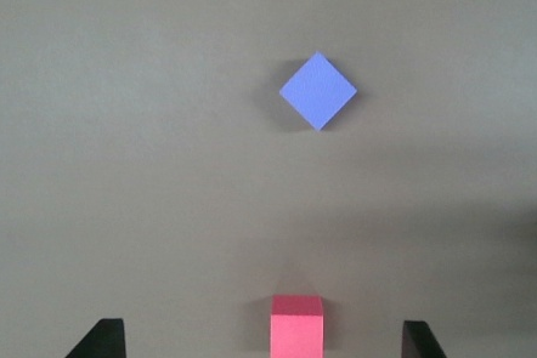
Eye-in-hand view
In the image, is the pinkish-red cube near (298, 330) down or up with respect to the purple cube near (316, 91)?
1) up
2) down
2
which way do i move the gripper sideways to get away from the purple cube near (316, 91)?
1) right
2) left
2
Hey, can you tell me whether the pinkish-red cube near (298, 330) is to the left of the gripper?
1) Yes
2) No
2
